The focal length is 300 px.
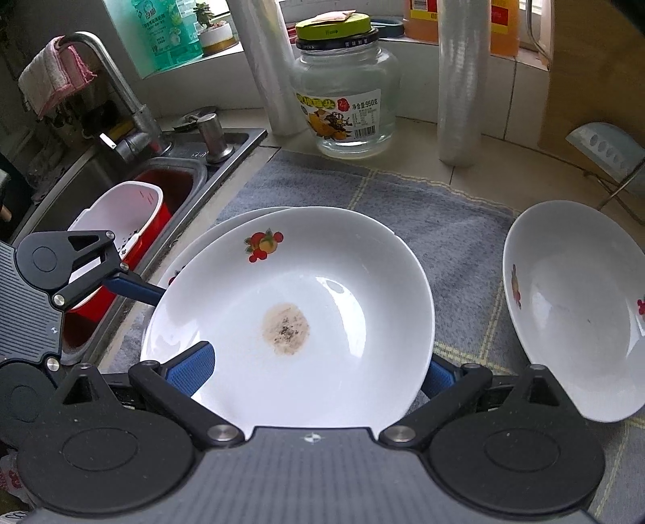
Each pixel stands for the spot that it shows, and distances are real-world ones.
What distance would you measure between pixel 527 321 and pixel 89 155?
93.1 cm

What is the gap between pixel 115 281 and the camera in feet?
0.553

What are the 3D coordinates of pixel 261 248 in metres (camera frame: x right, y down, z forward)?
(-0.033, -0.018, 0.193)

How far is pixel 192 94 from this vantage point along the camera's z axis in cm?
45.0

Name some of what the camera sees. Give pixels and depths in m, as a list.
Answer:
- grey mat (443, 225): 0.228 m
- dried brown stain (286, 329): 0.171 m

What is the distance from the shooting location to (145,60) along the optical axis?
16.63 inches

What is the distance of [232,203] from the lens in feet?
0.978

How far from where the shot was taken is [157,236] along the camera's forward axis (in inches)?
11.99

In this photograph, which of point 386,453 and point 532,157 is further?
point 532,157

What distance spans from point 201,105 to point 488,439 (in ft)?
1.955

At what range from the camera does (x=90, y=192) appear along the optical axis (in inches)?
23.93

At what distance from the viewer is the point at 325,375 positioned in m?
0.145

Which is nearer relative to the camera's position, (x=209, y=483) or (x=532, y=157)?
(x=209, y=483)

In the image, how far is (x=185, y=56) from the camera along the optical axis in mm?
410

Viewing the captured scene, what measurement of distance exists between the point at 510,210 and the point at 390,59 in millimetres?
183

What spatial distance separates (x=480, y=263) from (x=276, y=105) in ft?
0.945

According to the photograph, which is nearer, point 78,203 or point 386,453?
point 386,453

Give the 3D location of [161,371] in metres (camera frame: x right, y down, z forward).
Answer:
(-0.054, 0.034, 0.095)
